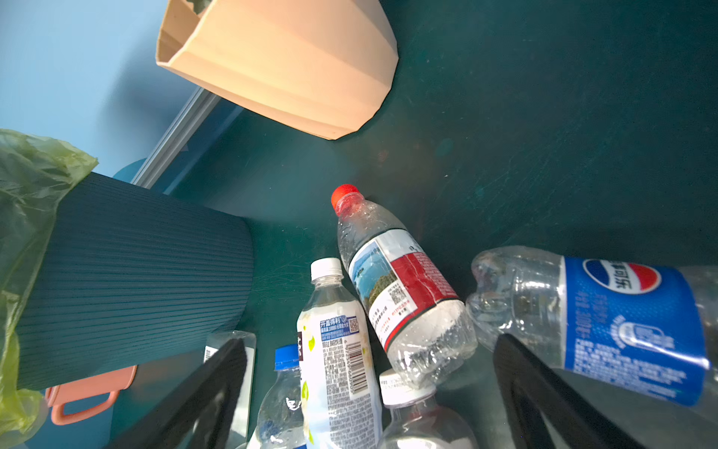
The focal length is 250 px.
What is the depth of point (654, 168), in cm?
15.5
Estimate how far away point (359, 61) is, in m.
0.237
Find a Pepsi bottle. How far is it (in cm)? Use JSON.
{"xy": [617, 321], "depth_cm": 10.9}
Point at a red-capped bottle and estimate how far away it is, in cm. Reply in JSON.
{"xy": [420, 320], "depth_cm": 15.2}
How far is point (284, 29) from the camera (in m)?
0.181
